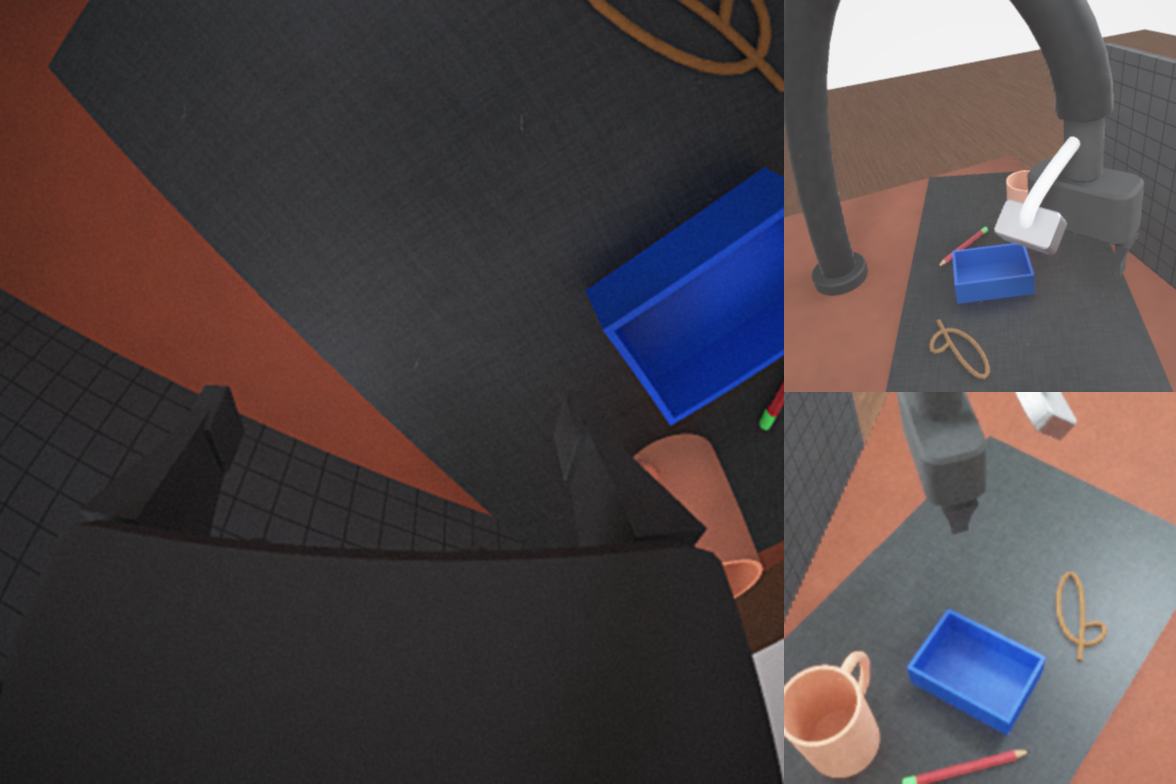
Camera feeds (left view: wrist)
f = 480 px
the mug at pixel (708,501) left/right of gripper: right
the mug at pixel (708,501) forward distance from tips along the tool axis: 5.8cm
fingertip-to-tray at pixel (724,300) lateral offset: 17.4cm to the right
